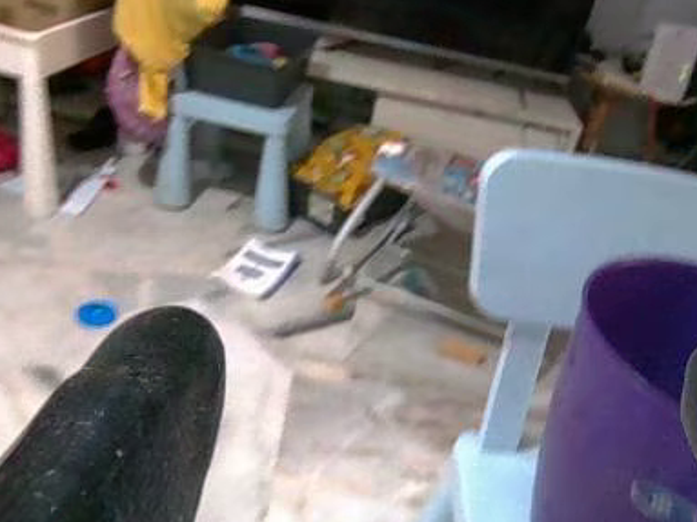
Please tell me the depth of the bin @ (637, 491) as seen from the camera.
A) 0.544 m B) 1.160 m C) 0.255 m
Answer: A
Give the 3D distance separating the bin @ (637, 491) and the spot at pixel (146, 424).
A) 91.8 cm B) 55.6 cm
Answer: B
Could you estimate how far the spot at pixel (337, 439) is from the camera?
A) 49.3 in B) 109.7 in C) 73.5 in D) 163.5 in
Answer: A
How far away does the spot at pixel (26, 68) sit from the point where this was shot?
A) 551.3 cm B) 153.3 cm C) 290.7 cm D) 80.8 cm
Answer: B
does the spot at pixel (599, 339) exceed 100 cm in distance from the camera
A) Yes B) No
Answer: B
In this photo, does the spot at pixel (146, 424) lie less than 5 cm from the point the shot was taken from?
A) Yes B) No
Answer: B
